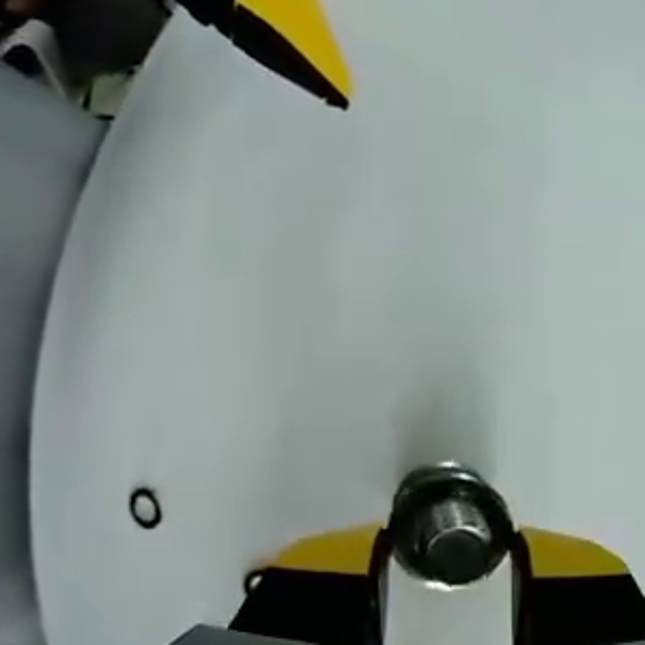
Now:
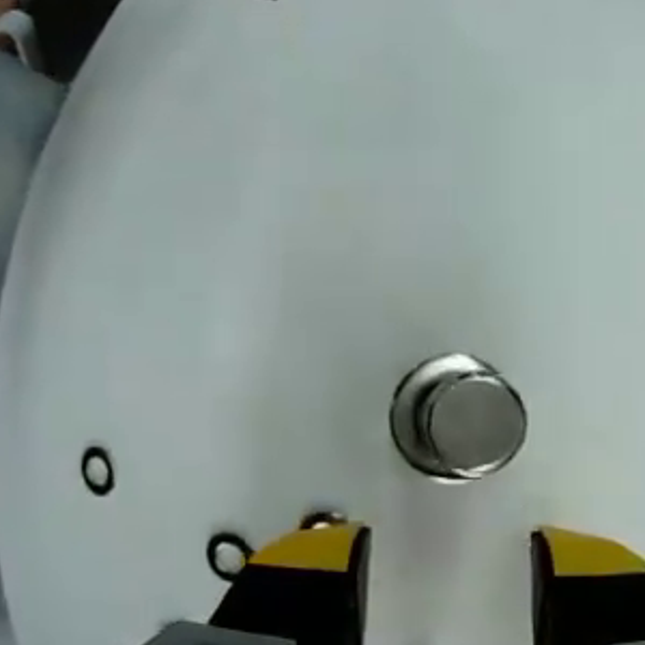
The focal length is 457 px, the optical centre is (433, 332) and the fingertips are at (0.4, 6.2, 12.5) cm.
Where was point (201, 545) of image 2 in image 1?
[236, 577]
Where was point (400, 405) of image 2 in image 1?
[402, 500]
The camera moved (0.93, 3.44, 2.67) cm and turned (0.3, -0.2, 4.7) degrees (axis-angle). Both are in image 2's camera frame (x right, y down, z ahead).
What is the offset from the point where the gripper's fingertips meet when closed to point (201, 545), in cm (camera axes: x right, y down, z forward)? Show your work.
Same point in image 1: (236, 577)
Lens distortion: too large to triangulate
Depth ~ 13.2 cm
Right of the camera ~ -8.1 cm
Down from the camera ~ 7.4 cm
From the fingertips = (right, down, depth) - fingertips = (-8.1, 7.4, 13.2) - (0.4, 6.2, 12.5) = (-8.5, 1.2, 0.7) cm
Between the fingers? no
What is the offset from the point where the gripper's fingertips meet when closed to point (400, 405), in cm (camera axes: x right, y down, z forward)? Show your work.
Same point in image 1: (402, 500)
Lens distortion: too large to triangulate
Depth ~ 13.6 cm
Right of the camera = (x - centre x) * depth / focal length = (400 - 433) * 13.6 / 457 = -1.0 cm
Down from the camera = (y - centre y) * depth / focal length = (405 - 332) * 13.6 / 457 = 2.2 cm
From the fingertips = (right, down, depth) - fingertips = (-1.0, 2.2, 13.6) - (0.4, 6.2, 12.5) = (-1.4, -4.0, 1.1) cm
Between the fingers? no
